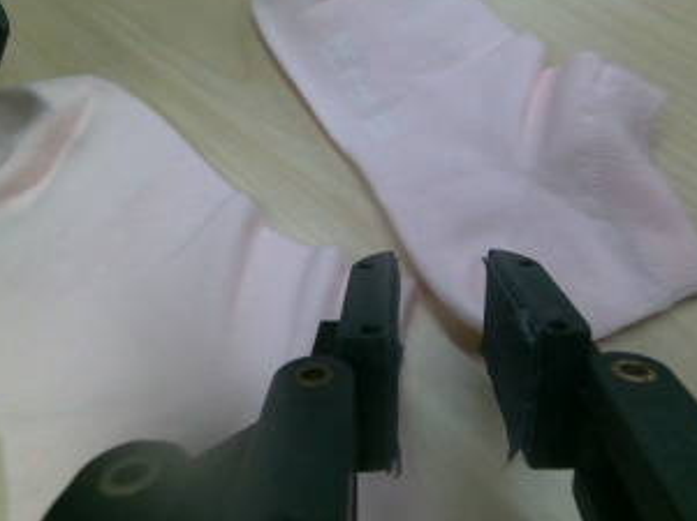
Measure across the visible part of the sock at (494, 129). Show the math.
Actual size: about 8.0 cm
Edge pixels: (383, 204), (599, 60)
Apparent size = sqrt((599 - 383)^2 + (204 - 60)^2) = 260 px
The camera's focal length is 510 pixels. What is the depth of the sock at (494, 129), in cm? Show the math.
Distance from the camera = focal length * actual size / apparent size = 510 * 8.0 / 260 = 15.7 cm
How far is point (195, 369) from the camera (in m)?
0.124
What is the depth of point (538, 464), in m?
0.076
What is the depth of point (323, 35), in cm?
17.9
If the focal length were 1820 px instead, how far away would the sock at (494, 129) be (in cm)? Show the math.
Distance from the camera = focal length * actual size / apparent size = 1820 * 8.0 / 260 = 56.0 cm
